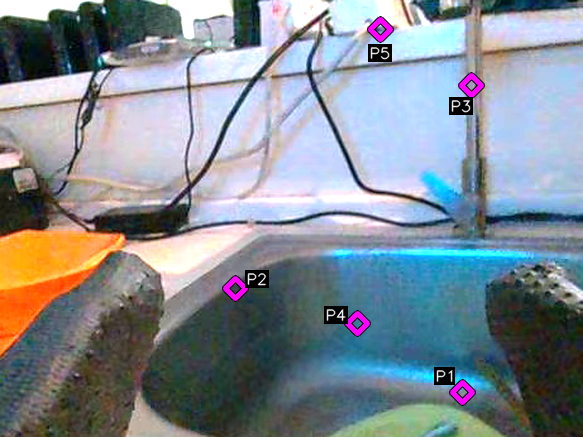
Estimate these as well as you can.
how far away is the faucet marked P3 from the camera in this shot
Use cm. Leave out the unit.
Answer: 54.4
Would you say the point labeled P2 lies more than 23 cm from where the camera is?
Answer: Yes.
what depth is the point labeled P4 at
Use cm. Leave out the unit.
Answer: 60.3
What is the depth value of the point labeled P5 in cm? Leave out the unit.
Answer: 58.2
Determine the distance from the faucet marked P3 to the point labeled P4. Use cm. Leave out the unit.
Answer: 29.6
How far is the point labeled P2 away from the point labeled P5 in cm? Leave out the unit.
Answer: 33.2
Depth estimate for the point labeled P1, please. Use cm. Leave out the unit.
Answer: 56.5
